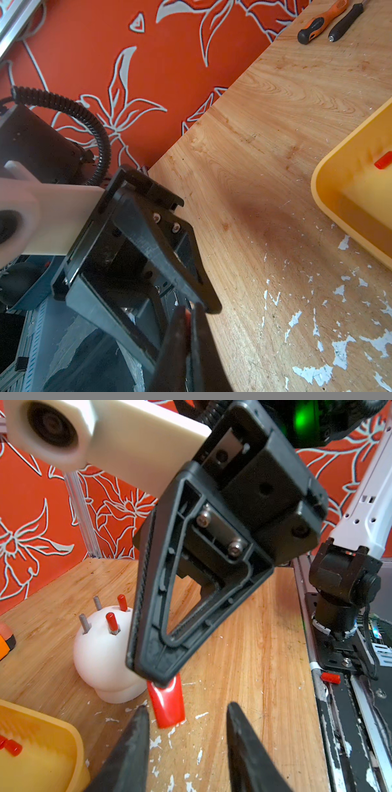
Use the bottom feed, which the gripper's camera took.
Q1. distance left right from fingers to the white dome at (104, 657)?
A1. I need to move sideways to line up with the white dome at (104, 657), and the move is 0.100 metres left.

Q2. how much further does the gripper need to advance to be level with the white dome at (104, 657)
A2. The forward distance from the fingertips along the approach axis to the white dome at (104, 657) is 0.149 metres.

